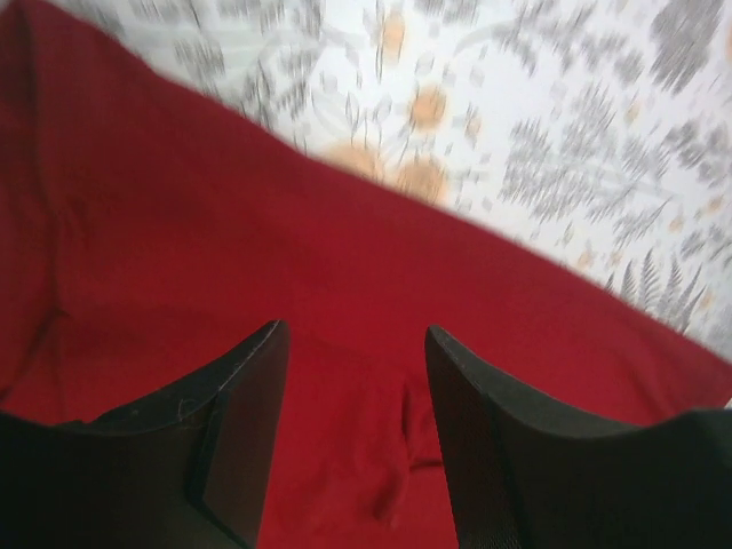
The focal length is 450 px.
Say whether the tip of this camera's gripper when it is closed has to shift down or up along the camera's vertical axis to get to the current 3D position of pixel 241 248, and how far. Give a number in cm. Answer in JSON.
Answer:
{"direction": "up", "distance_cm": 3.2}

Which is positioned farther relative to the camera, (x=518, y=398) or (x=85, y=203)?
(x=85, y=203)

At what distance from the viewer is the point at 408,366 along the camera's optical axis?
0.27 meters

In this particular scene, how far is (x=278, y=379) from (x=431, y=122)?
0.15 meters

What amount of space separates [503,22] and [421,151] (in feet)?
0.24

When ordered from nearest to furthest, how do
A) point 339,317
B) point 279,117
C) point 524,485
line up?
point 524,485 → point 279,117 → point 339,317

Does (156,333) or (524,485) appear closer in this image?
(524,485)

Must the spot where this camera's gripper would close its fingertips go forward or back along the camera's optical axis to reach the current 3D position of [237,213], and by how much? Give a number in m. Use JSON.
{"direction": "forward", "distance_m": 0.051}

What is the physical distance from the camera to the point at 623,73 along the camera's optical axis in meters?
0.26

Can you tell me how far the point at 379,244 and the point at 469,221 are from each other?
0.06m

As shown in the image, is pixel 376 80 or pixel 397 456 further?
pixel 397 456

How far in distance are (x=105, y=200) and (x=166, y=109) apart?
0.04 meters

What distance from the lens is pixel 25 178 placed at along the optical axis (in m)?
0.17

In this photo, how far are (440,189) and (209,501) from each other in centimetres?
20.0

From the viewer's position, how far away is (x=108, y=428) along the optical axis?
6.3 cm

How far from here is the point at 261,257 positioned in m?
0.21

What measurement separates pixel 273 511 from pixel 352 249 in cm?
16.8

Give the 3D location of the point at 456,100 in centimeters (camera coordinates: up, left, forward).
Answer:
(9.0, -5.1, 22.6)

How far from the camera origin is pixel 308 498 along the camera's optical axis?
0.27 metres

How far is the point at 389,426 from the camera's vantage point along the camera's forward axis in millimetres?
271

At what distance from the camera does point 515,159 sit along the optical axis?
25.3 cm

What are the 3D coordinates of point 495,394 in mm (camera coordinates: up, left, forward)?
(-22, -27, 87)

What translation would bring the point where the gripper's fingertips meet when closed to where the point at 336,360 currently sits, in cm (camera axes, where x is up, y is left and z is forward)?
(-2.7, 1.0, 9.6)

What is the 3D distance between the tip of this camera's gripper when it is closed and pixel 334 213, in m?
0.09

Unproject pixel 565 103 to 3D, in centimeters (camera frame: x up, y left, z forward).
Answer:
(9.9, -11.8, 25.1)

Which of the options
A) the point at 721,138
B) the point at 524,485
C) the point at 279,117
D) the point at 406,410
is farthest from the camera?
the point at 721,138

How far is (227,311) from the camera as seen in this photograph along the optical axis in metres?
0.21
